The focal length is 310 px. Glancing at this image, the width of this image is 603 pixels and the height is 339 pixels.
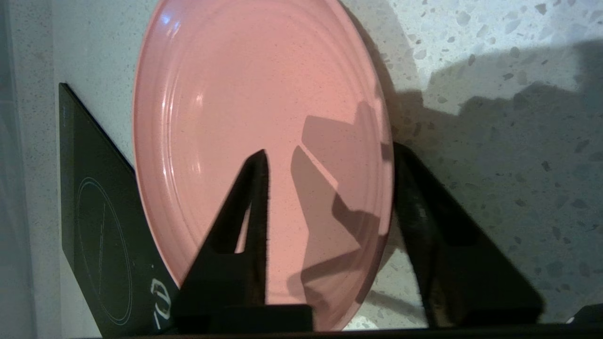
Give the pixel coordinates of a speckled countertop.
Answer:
(494, 60)

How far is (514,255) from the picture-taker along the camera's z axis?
0.342 feet

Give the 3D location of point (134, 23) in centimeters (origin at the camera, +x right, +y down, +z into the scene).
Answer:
(-15.0, -13.6, 27.7)

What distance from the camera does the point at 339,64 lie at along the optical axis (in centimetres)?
13.4

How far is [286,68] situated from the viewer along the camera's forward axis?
0.515 ft

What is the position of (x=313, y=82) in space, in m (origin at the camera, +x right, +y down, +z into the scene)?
(0.006, -0.043, 0.147)

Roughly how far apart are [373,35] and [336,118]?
0.038m

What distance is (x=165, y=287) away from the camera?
0.295 meters

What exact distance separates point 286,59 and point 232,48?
0.148 feet

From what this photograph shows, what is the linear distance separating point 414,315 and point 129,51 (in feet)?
1.040

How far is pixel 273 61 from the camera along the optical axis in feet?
0.533

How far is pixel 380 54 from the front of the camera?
127 mm

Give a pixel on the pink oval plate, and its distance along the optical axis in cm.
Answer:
(245, 117), 18.7 cm

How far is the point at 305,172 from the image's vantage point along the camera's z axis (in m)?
0.159

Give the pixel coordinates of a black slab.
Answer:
[94,211]

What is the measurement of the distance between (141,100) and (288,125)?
143mm

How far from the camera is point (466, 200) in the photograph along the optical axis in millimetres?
112
